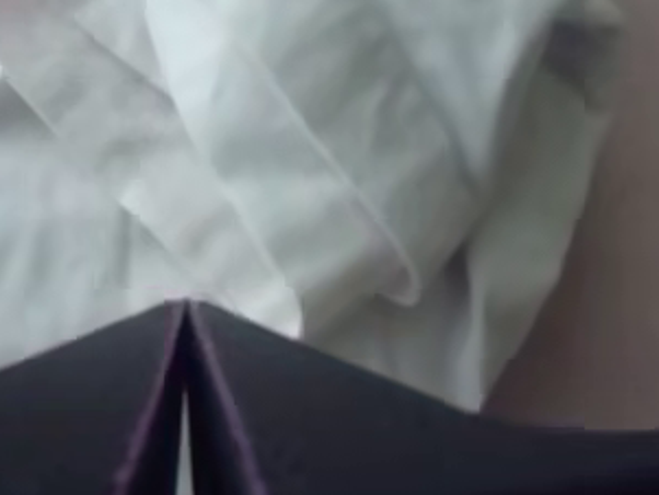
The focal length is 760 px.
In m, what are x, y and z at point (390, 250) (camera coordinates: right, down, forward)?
(0.013, 0.001, 0.160)

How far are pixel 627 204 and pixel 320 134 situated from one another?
0.605ft

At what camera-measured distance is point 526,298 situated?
203mm

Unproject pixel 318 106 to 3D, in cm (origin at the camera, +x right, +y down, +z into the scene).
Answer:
(-0.2, -2.9, 15.4)

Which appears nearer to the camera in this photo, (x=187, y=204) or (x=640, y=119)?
(x=187, y=204)

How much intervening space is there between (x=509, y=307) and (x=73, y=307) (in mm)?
110

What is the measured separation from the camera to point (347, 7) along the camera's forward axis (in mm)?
156

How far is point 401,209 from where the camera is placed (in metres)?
0.159

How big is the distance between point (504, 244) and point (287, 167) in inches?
2.60

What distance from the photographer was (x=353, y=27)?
0.156 metres

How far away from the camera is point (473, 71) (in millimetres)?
163

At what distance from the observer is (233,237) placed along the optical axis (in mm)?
169

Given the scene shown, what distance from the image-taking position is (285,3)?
0.153m

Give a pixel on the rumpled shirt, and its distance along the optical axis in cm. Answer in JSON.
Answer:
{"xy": [322, 47], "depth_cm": 15.5}

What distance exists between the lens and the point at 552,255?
0.205 meters

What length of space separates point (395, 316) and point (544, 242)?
5.2 centimetres

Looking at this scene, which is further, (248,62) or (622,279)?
(622,279)
